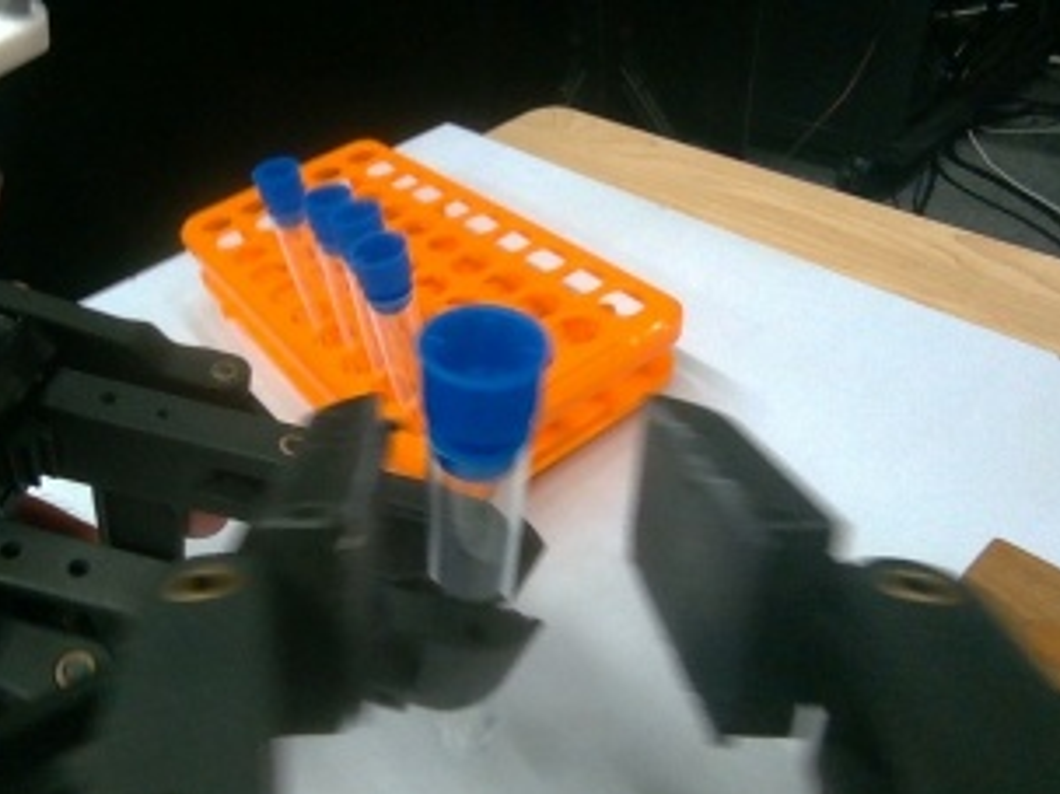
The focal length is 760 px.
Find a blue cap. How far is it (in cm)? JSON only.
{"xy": [481, 344], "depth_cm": 9.4}
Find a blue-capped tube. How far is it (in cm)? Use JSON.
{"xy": [274, 176], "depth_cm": 25.8}
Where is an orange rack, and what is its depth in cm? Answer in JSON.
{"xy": [491, 257], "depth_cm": 32.8}
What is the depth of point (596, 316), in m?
0.286
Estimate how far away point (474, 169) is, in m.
0.493
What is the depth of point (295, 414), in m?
0.349
